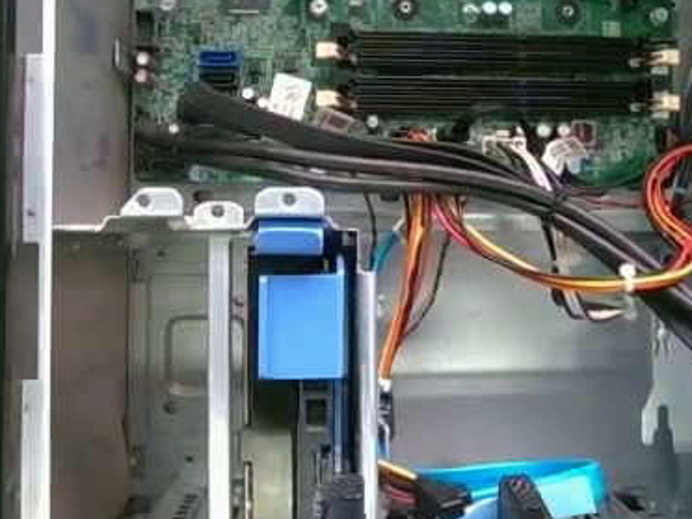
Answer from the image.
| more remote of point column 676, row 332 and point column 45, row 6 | Point column 676, row 332 |
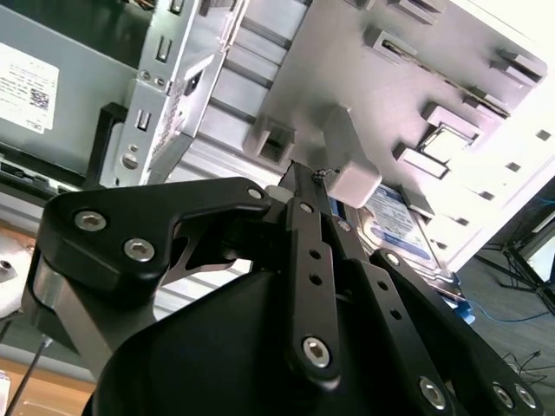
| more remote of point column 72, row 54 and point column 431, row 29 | Point column 431, row 29 |
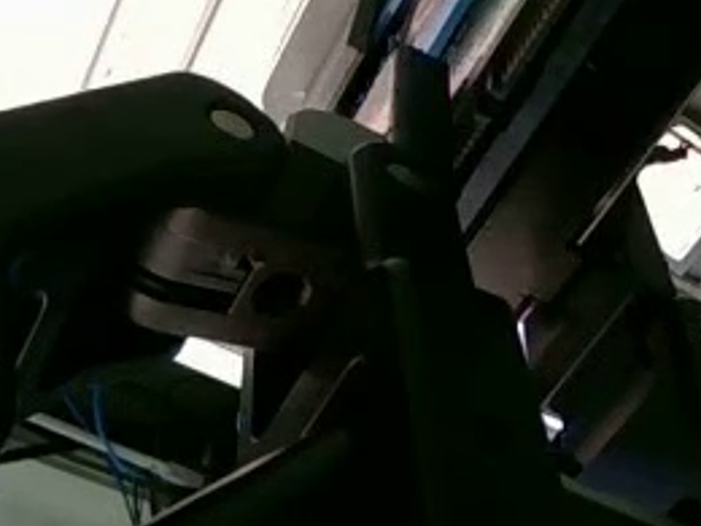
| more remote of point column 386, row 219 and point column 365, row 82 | Point column 365, row 82 |
